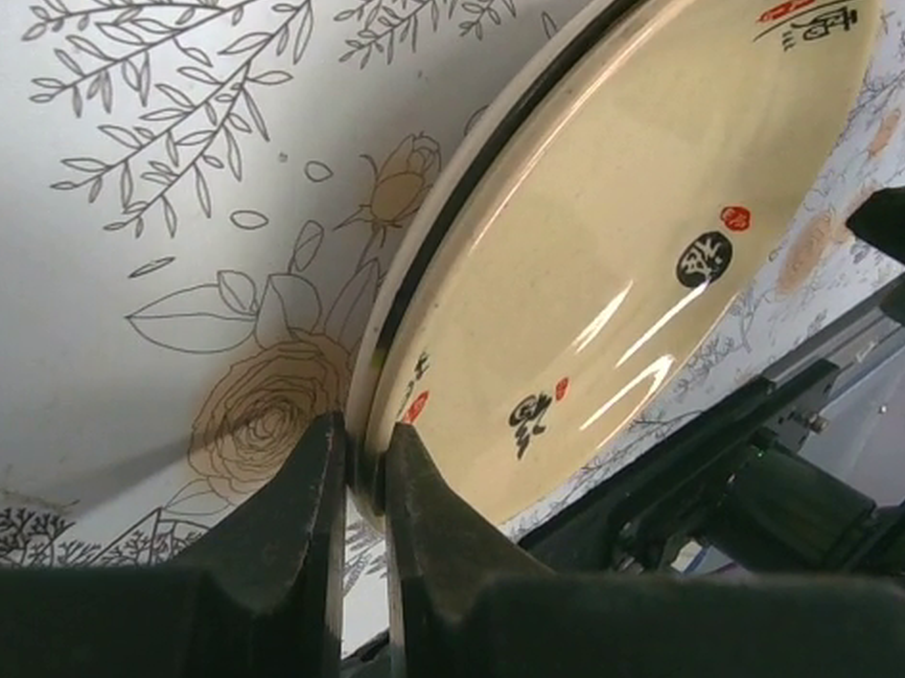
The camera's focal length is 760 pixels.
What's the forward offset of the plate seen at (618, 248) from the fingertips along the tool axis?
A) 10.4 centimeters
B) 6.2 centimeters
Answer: B) 6.2 centimeters
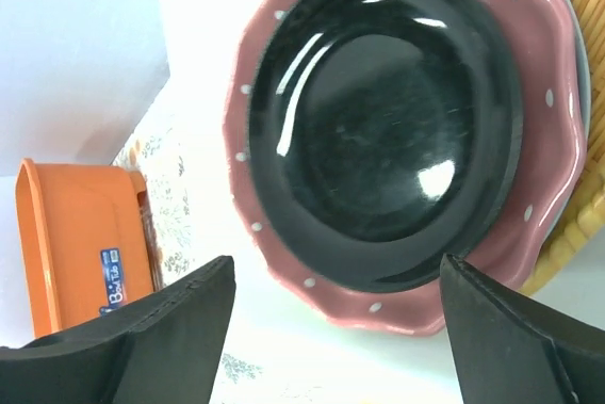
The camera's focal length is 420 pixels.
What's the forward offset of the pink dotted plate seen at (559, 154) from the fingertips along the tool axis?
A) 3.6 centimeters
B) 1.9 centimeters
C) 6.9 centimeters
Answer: A) 3.6 centimeters
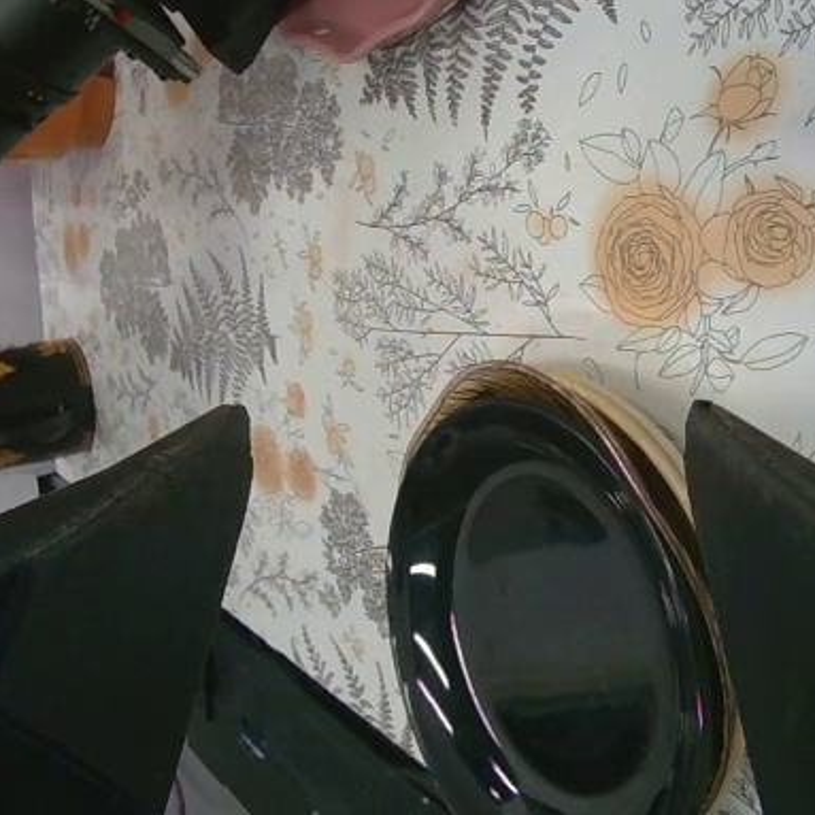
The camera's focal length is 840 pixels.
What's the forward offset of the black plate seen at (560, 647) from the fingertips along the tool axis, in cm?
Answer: 0.7 centimeters
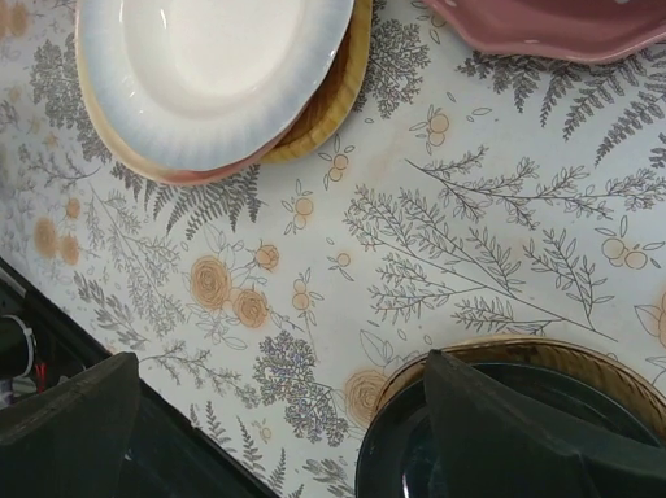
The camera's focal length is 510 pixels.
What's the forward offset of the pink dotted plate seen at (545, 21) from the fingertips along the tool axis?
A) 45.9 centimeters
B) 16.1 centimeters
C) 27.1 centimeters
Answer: B) 16.1 centimeters
